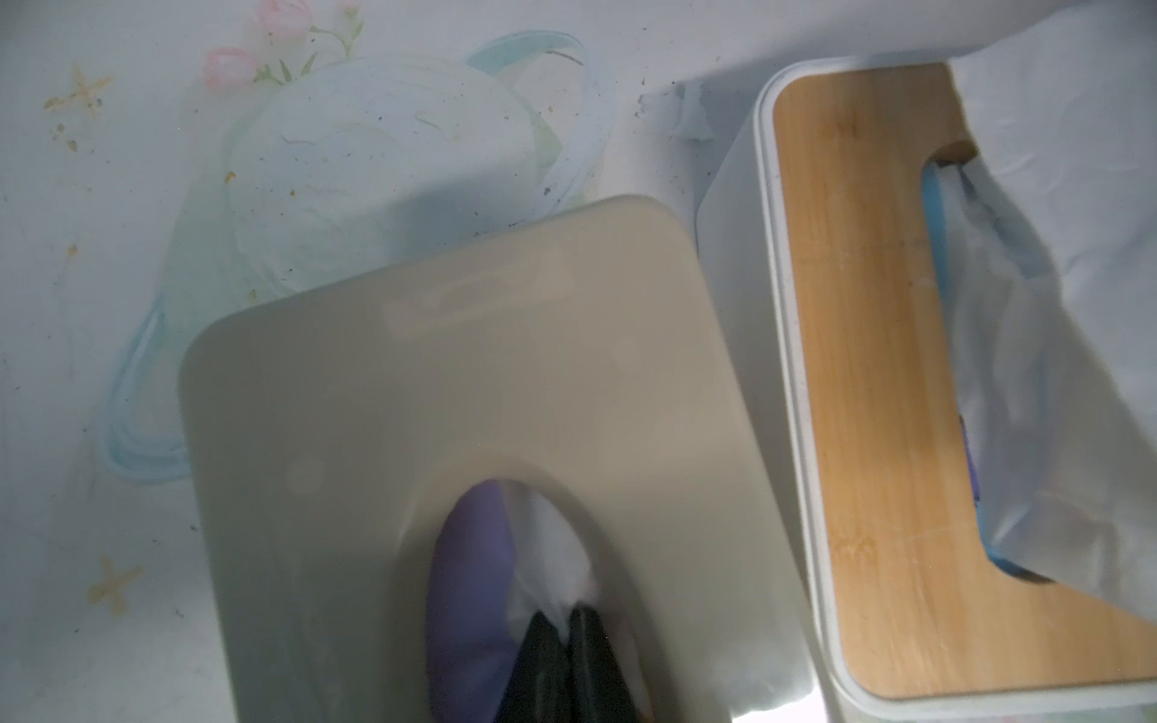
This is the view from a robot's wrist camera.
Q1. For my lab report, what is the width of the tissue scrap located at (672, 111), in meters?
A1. My estimate is 0.027 meters.

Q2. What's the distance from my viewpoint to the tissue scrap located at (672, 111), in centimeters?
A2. Roughly 18.9 centimeters.

